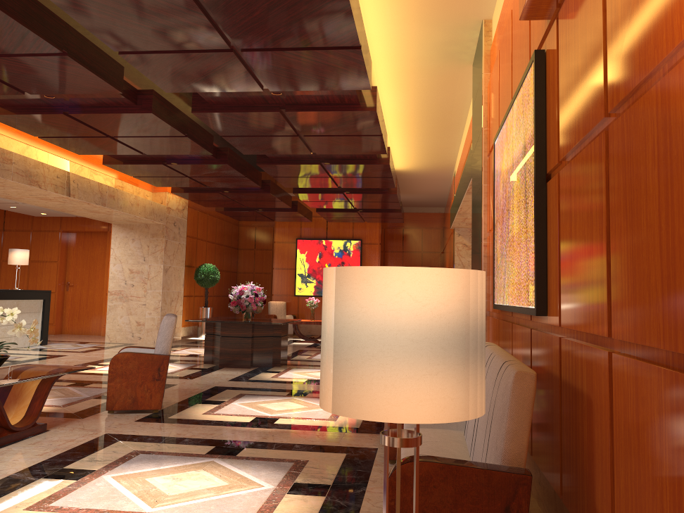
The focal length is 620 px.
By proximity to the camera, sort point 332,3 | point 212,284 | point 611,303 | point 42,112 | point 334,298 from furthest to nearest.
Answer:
point 212,284, point 42,112, point 332,3, point 611,303, point 334,298

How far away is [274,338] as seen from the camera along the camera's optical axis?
10.4 meters

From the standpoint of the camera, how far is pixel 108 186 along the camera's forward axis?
465 inches

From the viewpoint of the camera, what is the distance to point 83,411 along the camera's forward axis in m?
6.27

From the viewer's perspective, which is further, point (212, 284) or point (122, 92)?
point (212, 284)

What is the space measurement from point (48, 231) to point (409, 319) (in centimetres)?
1706

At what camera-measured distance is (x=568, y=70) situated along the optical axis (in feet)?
9.32

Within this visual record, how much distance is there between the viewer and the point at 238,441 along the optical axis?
516 centimetres

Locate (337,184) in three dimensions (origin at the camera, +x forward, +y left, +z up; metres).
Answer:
(11.92, 0.09, 1.38)

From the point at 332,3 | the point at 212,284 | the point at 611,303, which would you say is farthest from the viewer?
the point at 212,284

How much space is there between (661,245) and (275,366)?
9.07 m

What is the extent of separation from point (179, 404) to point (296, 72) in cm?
368

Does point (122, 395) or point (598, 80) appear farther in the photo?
point (122, 395)

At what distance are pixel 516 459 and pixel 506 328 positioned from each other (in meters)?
2.50

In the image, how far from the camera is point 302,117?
7283 mm

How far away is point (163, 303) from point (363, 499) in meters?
11.6

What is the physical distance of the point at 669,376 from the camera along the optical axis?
1.66 m

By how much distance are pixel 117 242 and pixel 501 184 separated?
11749 mm

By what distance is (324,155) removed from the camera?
31.8 ft

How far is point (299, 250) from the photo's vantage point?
61.7 ft

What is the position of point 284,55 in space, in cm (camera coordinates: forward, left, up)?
(538, 50, 176)

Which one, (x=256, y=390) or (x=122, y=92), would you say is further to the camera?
(x=256, y=390)

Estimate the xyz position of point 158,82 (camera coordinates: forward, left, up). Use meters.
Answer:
(6.20, 1.84, 1.74)
